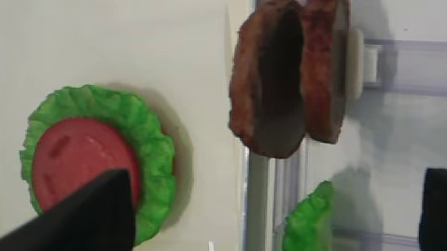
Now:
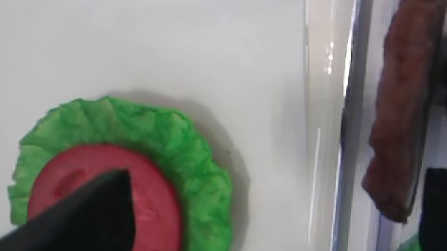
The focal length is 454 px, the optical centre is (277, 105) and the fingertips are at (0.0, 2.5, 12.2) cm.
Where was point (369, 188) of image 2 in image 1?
[230, 126]
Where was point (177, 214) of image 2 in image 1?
[135, 169]
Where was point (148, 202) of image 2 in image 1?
[113, 160]
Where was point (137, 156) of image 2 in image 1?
[105, 125]
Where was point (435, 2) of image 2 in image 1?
[275, 6]
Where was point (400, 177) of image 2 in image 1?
[245, 115]
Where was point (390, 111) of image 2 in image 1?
[237, 72]
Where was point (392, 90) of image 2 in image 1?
[238, 59]
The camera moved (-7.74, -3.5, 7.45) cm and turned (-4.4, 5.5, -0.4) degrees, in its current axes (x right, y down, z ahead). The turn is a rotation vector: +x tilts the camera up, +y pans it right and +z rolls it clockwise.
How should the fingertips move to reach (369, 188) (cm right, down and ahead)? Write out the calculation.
Same point in image 1: (230, 126)
Lens distortion: small
With the camera's turn undone = (230, 126) rotated by (4.4, -5.5, 0.4) degrees = (185, 91)
Shift in x = 185 − 369 = -184 px
Pixels from centre = 185 − 277 = -92 px
Depth = (focal length × move right − pixels from centre × move ahead) ÷ shift = (454 × (-7.74) − (-92) × 7.45) ÷ (-184) = (-3513.96 − (-685.4)) ÷ (-184) = -2828.56 ÷ (-184) = 15.4 cm
Right of the camera = (x − centre x) × depth ÷ focal length = (369 − 277) × 15.4 ÷ 454 = 3.1 cm
Down from the camera = (y − centre y) × depth ÷ focal length = (188 − 105) × 15.4 ÷ 454 = 2.8 cm
From the fingertips = (right, down, depth) − fingertips = (3.1, 2.8, 15.4) − (0.0, 2.5, 12.2) = (3.1, 0.3, 3.2) cm
Between the fingers? no
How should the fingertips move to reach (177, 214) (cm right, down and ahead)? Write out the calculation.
Same point in image 1: (135, 169)
Lens distortion: small
With the camera's turn undone = (135, 169) rotated by (4.4, -5.5, 0.4) degrees = (87, 134)
Shift in x = 87 − 177 = -90 px
Pixels from centre = 87 − 277 = -190 px
Depth = (focal length × move right − pixels from centre × move ahead) ÷ shift = (454 × (-7.74) − (-190) × 7.45) ÷ (-90) = (-3513.96 − (-1415.5)) ÷ (-90) = -2098.46 ÷ (-90) = 23.3 cm
Right of the camera = (x − centre x) × depth ÷ focal length = (177 − 277) × 23.3 ÷ 454 = -5.1 cm
Down from the camera = (y − centre y) × depth ÷ focal length = (214 − 105) × 23.3 ÷ 454 = 5.6 cm
From the fingertips = (right, down, depth) − fingertips = (-5.1, 5.6, 23.3) − (0.0, 2.5, 12.2) = (-5.1, 3.1, 11.1) cm
Between the fingers? no
